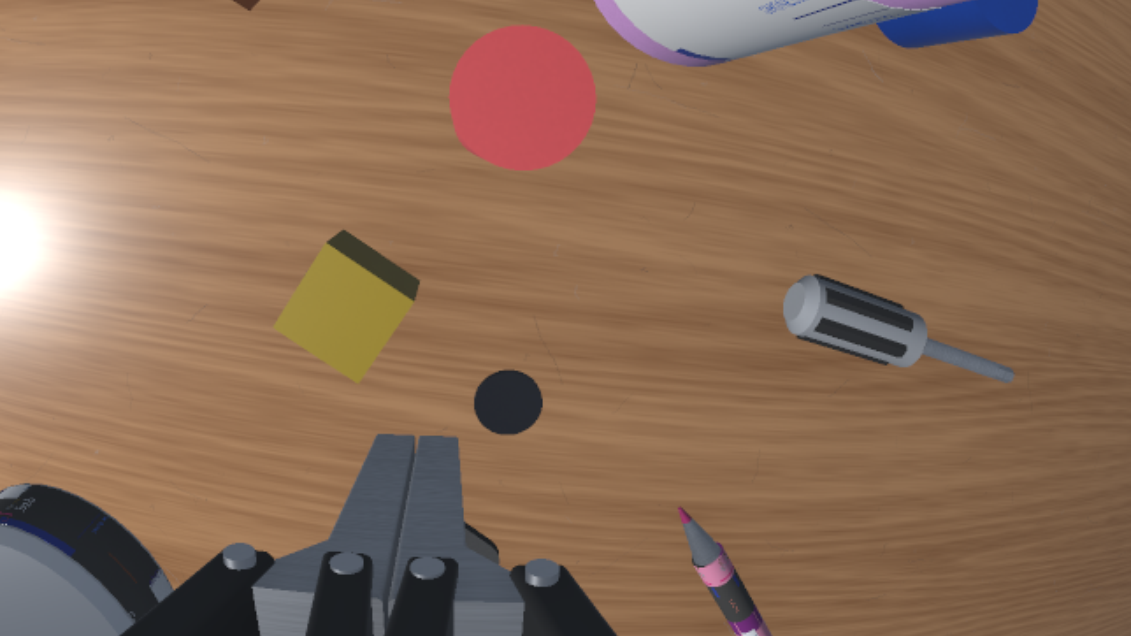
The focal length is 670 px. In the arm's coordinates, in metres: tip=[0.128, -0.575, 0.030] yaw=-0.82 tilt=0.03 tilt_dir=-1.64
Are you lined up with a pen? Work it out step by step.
Pen: at (740, 612)
Spot straight below the gripper: (426, 390)
Error right in the picture ~ 0.099 m
Error up in the picture ~ -0.074 m
Picture right, in the arm's axes = (cos(yaw), sin(yaw)) = (cos(-0.82), sin(-0.82)) = (0.682, -0.731)
Picture up, in the arm's axes = (-sin(yaw), cos(yaw)) = (0.731, 0.682)
Move = error right * picture right + error up * picture up = 0.099 * (0.682, -0.731) + (-0.074) * (0.731, 0.682) = (0.013, -0.123) m
Target = tip + move = (0.128, -0.575) + (0.013, -0.123) = (0.141, -0.698) m
Length of the move = sqrt(0.013**2 + (-0.123)**2) = 0.124 m
Lined up (within 0.02 m)? 0.124 >= 0.02, so no
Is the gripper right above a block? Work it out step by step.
Block: at (348, 304)
Spot straight below the gripper: (426, 390)
Error right in the picture ~ -0.017 m
Error up in the picture ~ 0.028 m
Picture right, in the arm's axes = (cos(yaw), sin(yaw)) = (cos(-0.82), sin(-0.82)) = (0.682, -0.731)
Picture up, in the arm's axes = (-sin(yaw), cos(yaw)) = (0.731, 0.682)
Move = error right * picture right + error up * picture up = -0.017 * (0.682, -0.731) + 0.028 * (0.731, 0.682) = (0.009, 0.032) m
Target = tip + move = (0.128, -0.575) + (0.009, 0.032) = (0.137, -0.543) m
Length of the move = sqrt(0.009**2 + 0.032**2) = 0.033 m
Lined up (within 0.02 m)? 0.033 >= 0.02, so no
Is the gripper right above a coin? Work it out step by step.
Coin: at (508, 403)
Spot straight below the gripper: (426, 390)
Error right in the picture ~ 0.022 m
Error up in the picture ~ -0.003 m
Picture right, in the arm's axes = (cos(yaw), sin(yaw)) = (cos(-0.82), sin(-0.82)) = (0.682, -0.731)
Picture up, in the arm's axes = (-sin(yaw), cos(yaw)) = (0.731, 0.682)
Move = error right * picture right + error up * picture up = 0.022 * (0.682, -0.731) + (-0.003) * (0.731, 0.682) = (0.013, -0.018) m
Target = tip + move = (0.128, -0.575) + (0.013, -0.018) = (0.141, -0.593) m
Length of the move = sqrt(0.013**2 + (-0.018)**2) = 0.022 m
Lined up (within 0.02 m)? 0.022 >= 0.02, so no
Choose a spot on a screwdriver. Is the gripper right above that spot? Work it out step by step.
Screwdriver: at (870, 327)
Spot straight below the gripper: (426, 390)
Error right in the picture ~ 0.119 m
Error up in the picture ~ 0.023 m
Picture right, in the arm's axes = (cos(yaw), sin(yaw)) = (cos(-0.82), sin(-0.82)) = (0.682, -0.731)
Picture up, in the arm's axes = (-sin(yaw), cos(yaw)) = (0.731, 0.682)
Move = error right * picture right + error up * picture up = 0.119 * (0.682, -0.731) + 0.023 * (0.731, 0.682) = (0.098, -0.071) m
Target = tip + move = (0.128, -0.575) + (0.098, -0.071) = (0.226, -0.646) m
Length of the move = sqrt(0.098**2 + (-0.071)**2) = 0.121 m
Lined up (within 0.02 m)? 0.121 >= 0.02, so no
